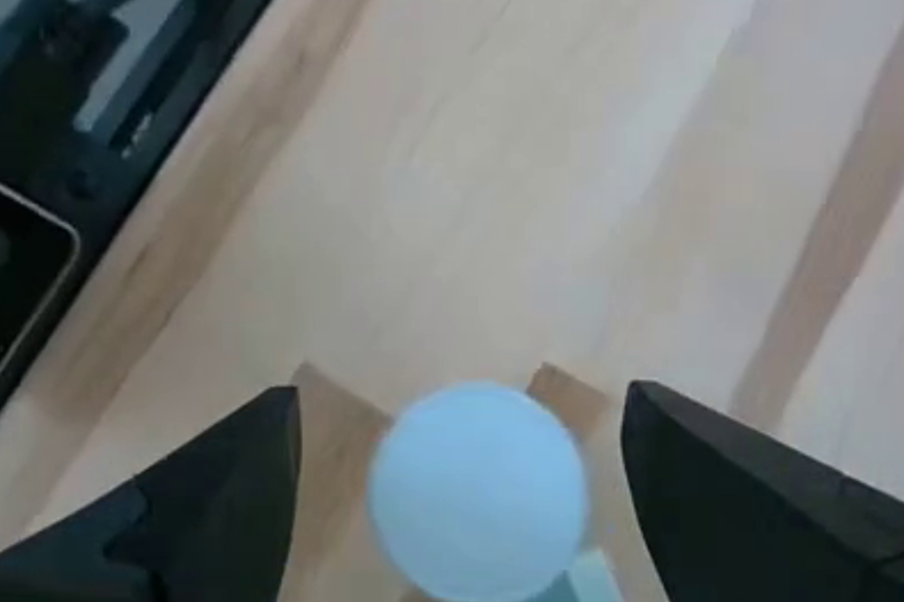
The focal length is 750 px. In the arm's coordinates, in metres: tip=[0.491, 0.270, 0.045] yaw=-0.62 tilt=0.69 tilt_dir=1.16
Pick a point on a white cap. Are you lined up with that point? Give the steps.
White cap: at (474, 488)
Where the gripper would land, going straight down: (465, 414)
Offset right in the image ≈ 0.002 m
Offset up in the image ≈ -0.011 m
Image right, in the arm's axes = (cos(yaw), sin(yaw)) = (cos(-0.62), sin(-0.62)) = (0.814, -0.581)
Image up, in the arm's axes = (-sin(yaw), cos(yaw)) = (0.581, 0.814)
Move = offset right * image right + offset up * image up = 0.002 * (0.814, -0.581) + (-0.011) * (0.581, 0.814) = (-0.005, -0.010) m
Target = tip + move = (0.491, 0.270) + (-0.005, -0.010) = (0.486, 0.260) m
Length of the move = sqrt((-0.005)^2 + (-0.010)^2) = 0.011 m
Lined up (within 0.02 m)? 0.011 < 0.02, so yes
